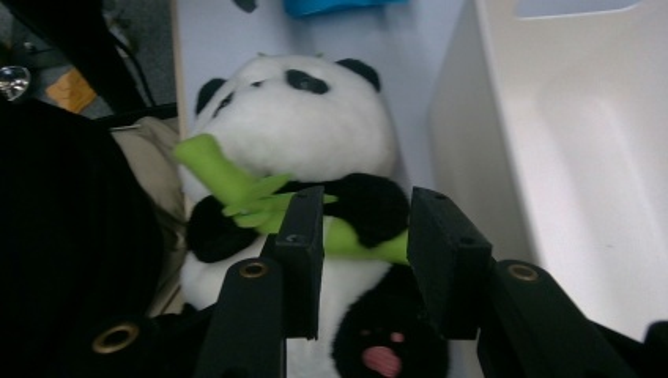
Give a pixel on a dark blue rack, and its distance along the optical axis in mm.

I can't spot any dark blue rack.

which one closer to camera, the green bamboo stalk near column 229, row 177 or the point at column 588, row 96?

The green bamboo stalk near column 229, row 177.

